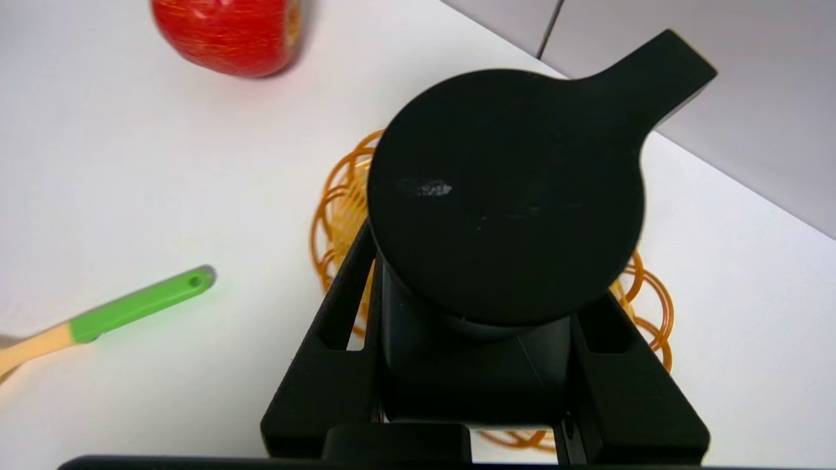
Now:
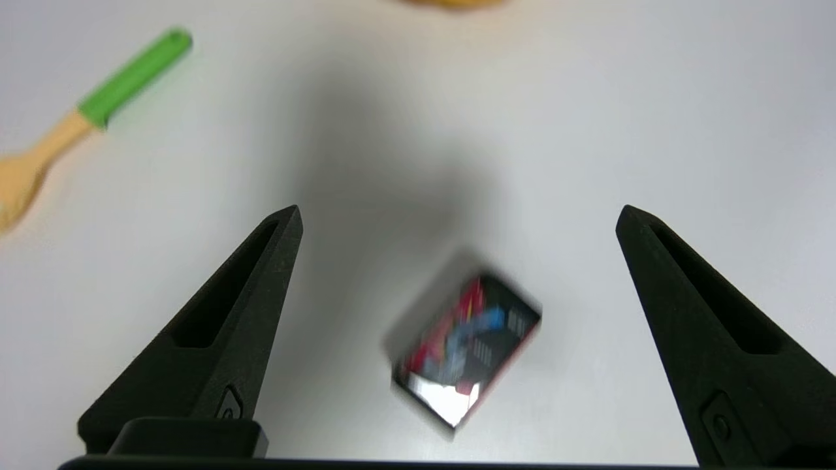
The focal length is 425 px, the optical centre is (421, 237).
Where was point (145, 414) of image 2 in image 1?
on the gripper
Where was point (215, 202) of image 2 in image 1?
out of view
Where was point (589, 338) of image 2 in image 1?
out of view
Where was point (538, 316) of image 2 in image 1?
out of view
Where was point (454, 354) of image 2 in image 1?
out of view
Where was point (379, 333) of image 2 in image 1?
out of view
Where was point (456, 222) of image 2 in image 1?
out of view
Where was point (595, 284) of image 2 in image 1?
out of view
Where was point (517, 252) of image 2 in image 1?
out of view
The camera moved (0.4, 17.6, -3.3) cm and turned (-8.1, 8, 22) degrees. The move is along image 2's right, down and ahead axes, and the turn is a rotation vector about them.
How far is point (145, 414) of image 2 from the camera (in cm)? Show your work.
In image 1: it moves with the camera, so can't triangulate
Depth ≈ 6.1 cm
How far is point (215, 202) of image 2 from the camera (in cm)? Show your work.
In image 1: out of view, so can't triangulate
Depth ≈ 26.1 cm
